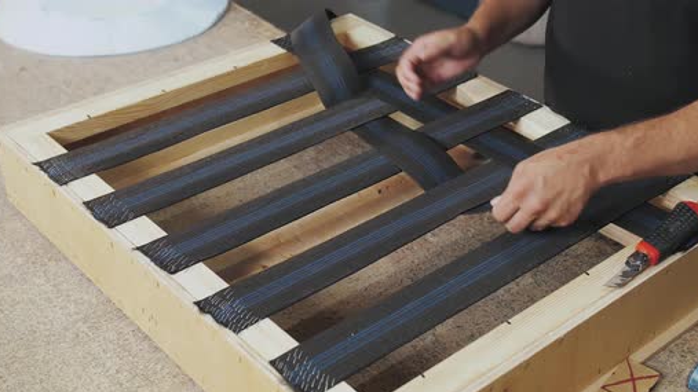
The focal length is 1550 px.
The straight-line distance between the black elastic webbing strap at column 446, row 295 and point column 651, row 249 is 23 cm.
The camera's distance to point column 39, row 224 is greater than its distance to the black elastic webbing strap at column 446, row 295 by 28 cm.
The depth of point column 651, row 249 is 165 cm.
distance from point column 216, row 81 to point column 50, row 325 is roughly 47 cm
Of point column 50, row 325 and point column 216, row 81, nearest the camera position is point column 50, row 325.
